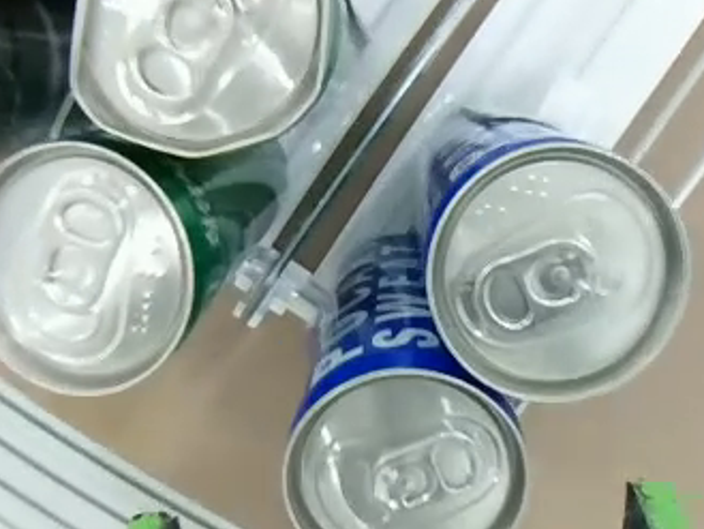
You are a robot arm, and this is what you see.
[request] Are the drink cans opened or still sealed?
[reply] The cans are still sealed.
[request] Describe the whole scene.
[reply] Four drink cans are seen from above, with their silver lids and pull tabs facing the camera. Two are on the left, at least one of them green, and two blue ones are on the right, with a clear divider between the pairs. Bits of bright green show at the bottom edge, and a ridged white surface is in the lower left corner.
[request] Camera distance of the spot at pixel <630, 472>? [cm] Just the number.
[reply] 30.5
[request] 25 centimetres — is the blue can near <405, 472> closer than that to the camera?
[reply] yes
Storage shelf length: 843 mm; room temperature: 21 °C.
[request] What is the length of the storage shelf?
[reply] 843 mm
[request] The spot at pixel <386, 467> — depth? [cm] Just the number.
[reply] 15.5
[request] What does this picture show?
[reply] It shows several drink cans seen from above, grouped on either side of a clear divider.
